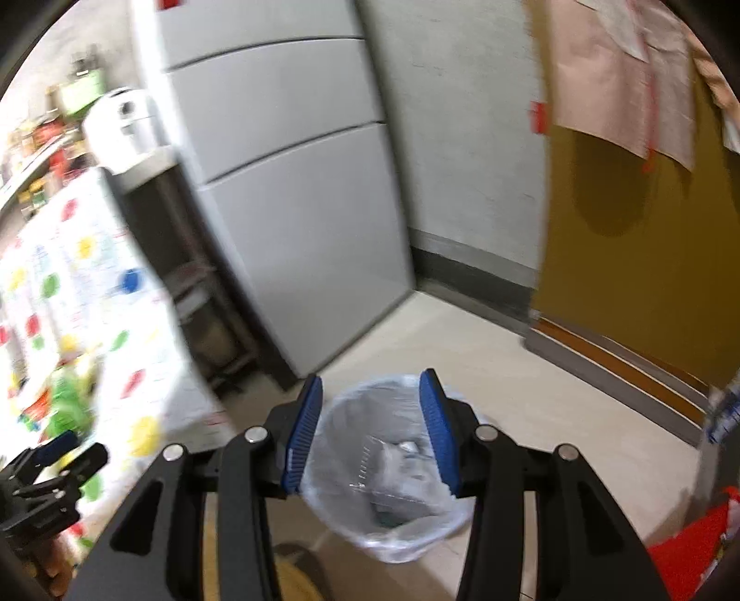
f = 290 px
farther item, the point at 258,88 vs the point at 200,334	point at 200,334
the grey fridge at 296,222 range from camera (meters)	0.621
the point at 209,163 depth from viewpoint (meters)	0.432
